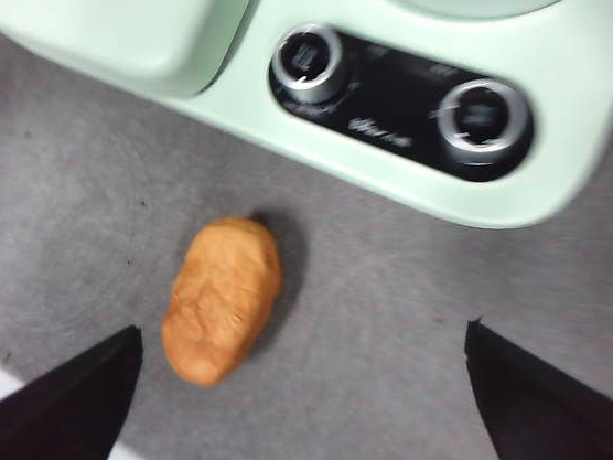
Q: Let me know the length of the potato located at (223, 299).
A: 9.3 cm
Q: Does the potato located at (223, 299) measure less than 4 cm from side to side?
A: no
